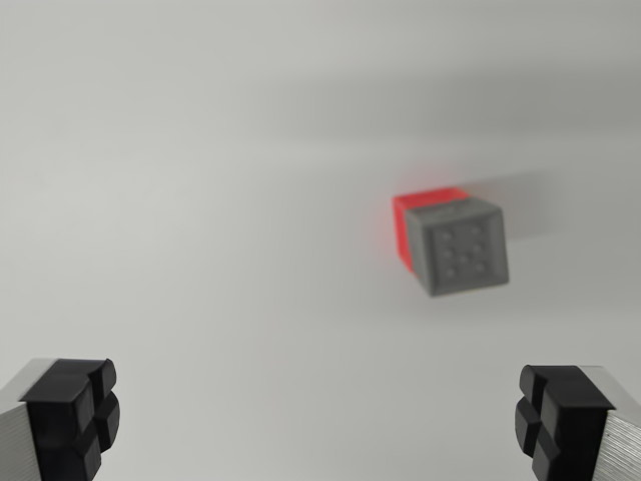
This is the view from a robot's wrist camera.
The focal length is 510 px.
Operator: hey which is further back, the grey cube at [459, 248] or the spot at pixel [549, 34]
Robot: the spot at pixel [549, 34]
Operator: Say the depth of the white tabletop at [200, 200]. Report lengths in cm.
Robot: ~43.0cm
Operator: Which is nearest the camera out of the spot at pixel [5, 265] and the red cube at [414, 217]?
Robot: the red cube at [414, 217]
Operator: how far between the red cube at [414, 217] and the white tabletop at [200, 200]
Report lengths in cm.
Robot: ~18.3cm
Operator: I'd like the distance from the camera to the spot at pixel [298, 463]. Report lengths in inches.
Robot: ~19.1in
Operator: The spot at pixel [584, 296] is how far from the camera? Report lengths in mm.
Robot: ~463mm
